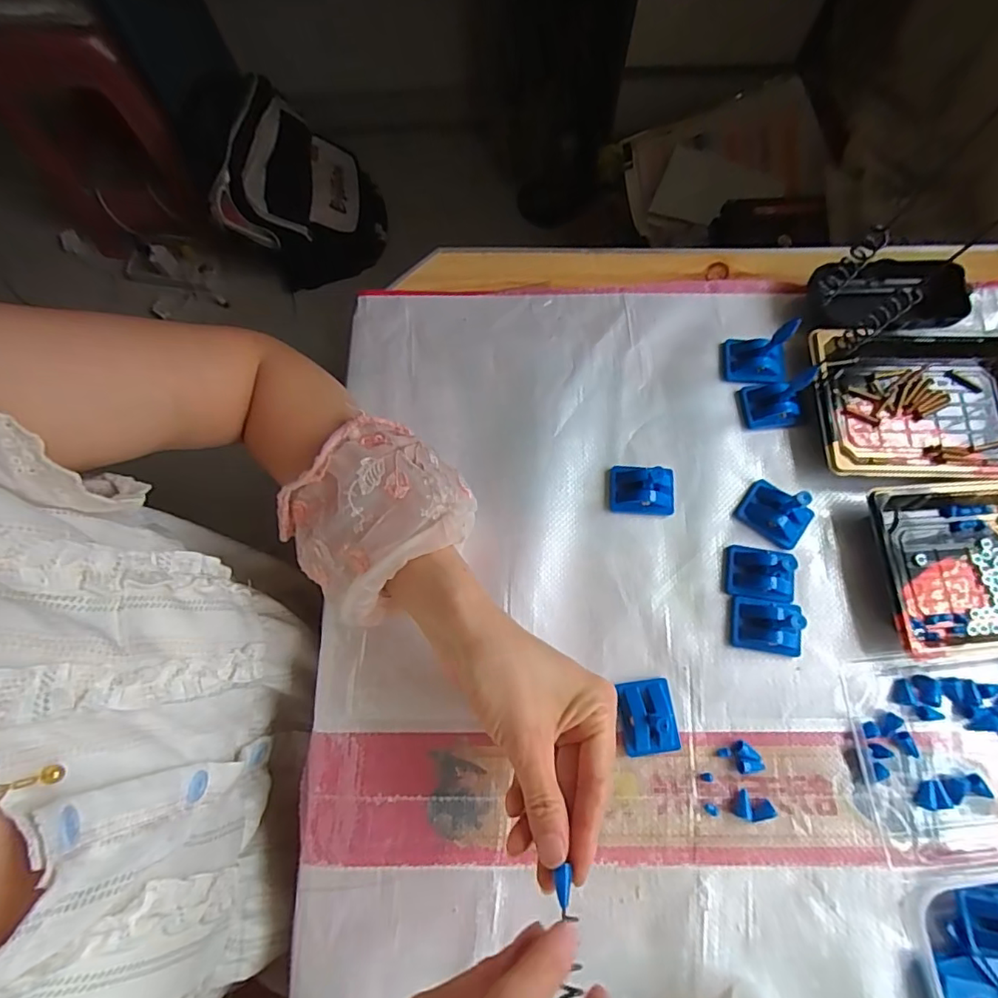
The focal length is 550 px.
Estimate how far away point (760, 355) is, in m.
0.379
